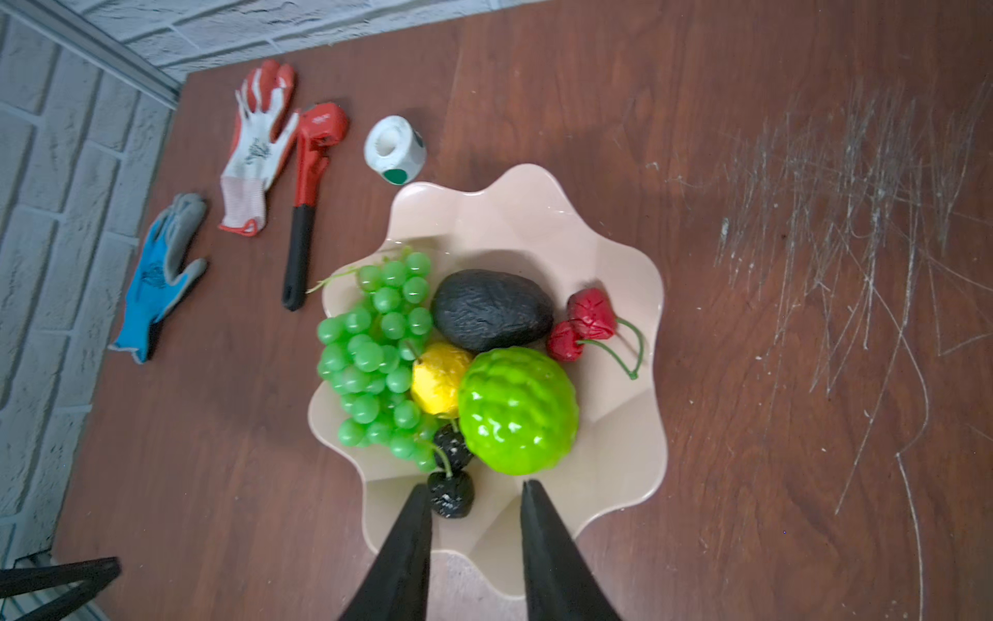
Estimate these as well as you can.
Q: If this photo were printed on thin paper and viewed from the back against a light, which side would the red-and-white glove be on, right or left?
A) right B) left
A: A) right
Q: Would tapping the red-and-white glove from the right move it closer to the middle of the image?
A) yes B) no
A: B) no
Q: If you slide a card upward over the picture from the bottom, which of the blackish avocado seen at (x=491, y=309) or the white tape roll disappears later?
A) the blackish avocado B) the white tape roll
A: B) the white tape roll
Q: With fake shallow focus locked on the nearest part of the scene, which of the blackish avocado or the red-and-white glove would look softer?
A) the red-and-white glove B) the blackish avocado
A: A) the red-and-white glove
